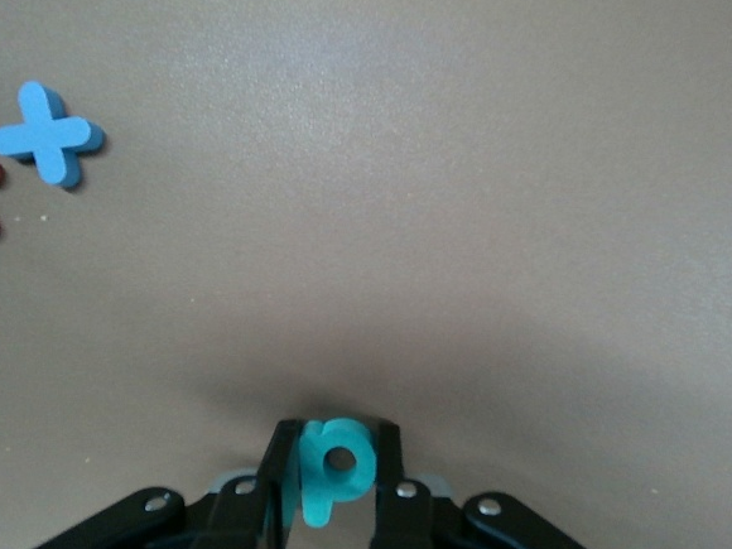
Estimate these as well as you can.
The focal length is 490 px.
Question: how far between the spot at 703,487 and the spot at 481,77
Report lengths in inches. A rough figure will do.
Answer: 6 inches

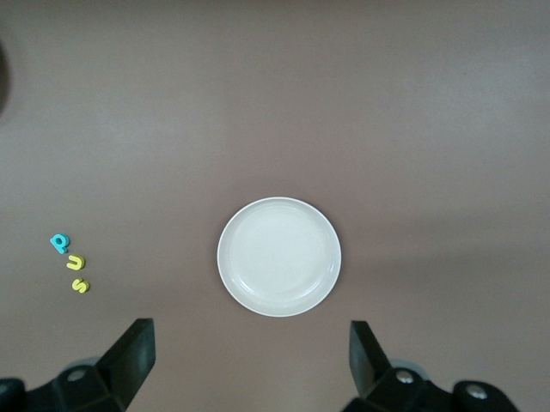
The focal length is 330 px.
Question: how far between the spot at 159,344 and the spot at 260,322
Report lengths in inches. A rough figure will do.
Answer: 7 inches

